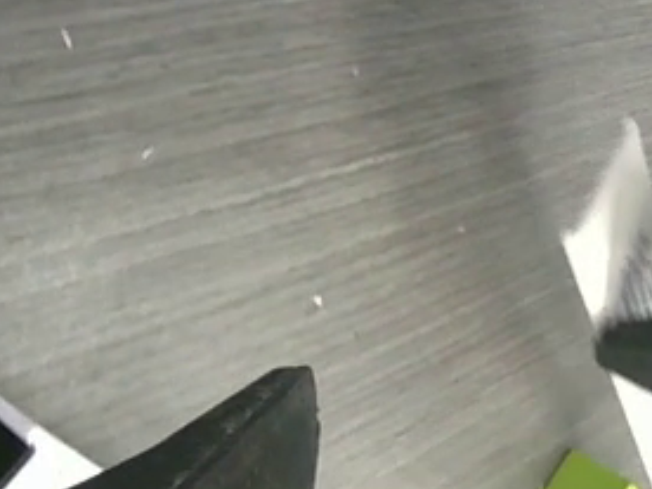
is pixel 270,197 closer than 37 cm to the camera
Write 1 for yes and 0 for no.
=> 1
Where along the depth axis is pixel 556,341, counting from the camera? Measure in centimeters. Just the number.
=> 29.1
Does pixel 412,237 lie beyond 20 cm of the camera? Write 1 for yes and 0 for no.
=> 1
